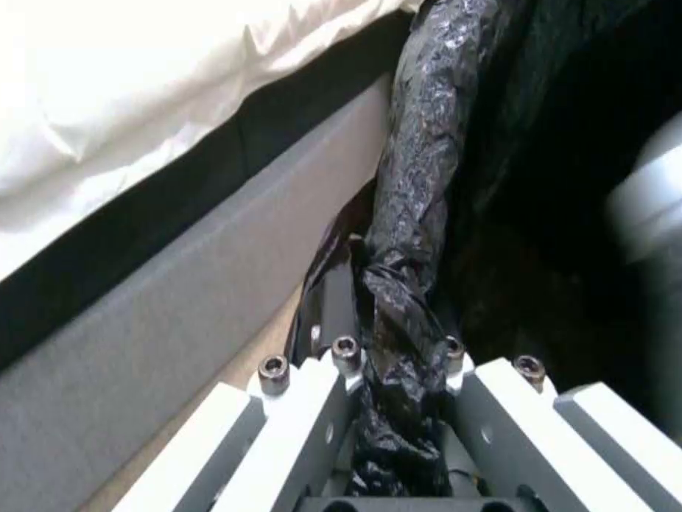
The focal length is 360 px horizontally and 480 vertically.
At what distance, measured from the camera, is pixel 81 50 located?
0.289 m

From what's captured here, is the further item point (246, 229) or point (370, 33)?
point (370, 33)

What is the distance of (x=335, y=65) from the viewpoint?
2.350 feet

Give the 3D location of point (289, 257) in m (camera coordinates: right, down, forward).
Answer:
(-0.093, 0.002, 0.652)

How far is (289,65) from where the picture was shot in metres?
0.543

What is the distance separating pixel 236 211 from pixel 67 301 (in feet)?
0.737

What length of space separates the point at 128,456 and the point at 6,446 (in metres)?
0.135

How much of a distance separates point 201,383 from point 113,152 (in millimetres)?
292

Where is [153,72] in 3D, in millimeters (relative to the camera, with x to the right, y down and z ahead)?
(-179, -131, 346)

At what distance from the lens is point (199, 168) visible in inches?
18.93

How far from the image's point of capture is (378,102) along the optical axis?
95.9 centimetres

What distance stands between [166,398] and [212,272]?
14.2cm

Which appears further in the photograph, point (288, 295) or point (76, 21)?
point (288, 295)

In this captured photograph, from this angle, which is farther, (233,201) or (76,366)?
(233,201)

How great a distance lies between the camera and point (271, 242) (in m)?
0.604

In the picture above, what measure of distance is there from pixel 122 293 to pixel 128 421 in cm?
13.0

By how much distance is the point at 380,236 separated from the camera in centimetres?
12.1

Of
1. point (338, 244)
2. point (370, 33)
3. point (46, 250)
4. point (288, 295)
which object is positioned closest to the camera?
point (338, 244)

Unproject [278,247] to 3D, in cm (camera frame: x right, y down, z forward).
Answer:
(-10.7, -1.1, 62.0)

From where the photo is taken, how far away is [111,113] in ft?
1.056

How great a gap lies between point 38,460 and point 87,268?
16.2cm

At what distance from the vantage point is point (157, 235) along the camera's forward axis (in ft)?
1.463

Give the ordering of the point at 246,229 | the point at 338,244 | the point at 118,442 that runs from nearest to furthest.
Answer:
1. the point at 338,244
2. the point at 118,442
3. the point at 246,229
